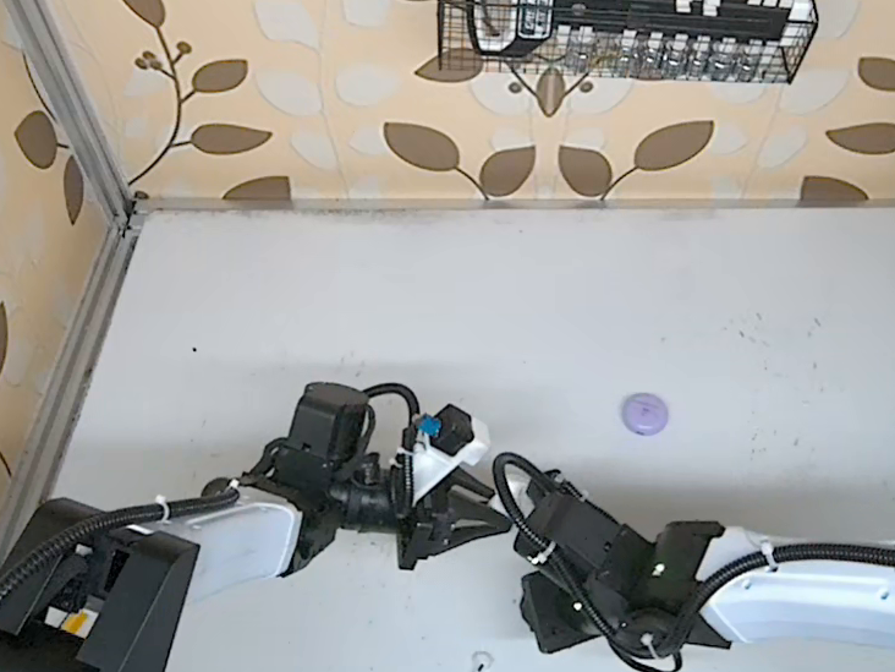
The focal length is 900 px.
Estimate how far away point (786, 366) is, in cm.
106.1
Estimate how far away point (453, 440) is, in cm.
74.9
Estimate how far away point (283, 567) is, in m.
0.66
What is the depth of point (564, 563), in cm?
67.0
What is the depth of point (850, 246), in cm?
123.0
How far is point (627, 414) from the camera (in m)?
1.01
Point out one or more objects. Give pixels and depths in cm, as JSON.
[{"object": "purple earbud charging case", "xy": [643, 414], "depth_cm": 100.3}]
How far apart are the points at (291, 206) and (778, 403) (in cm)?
69.4
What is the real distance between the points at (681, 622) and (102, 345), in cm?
80.1
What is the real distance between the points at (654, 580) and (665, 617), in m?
0.03
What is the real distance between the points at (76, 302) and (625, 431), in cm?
73.4
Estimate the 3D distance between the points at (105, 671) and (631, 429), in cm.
65.4
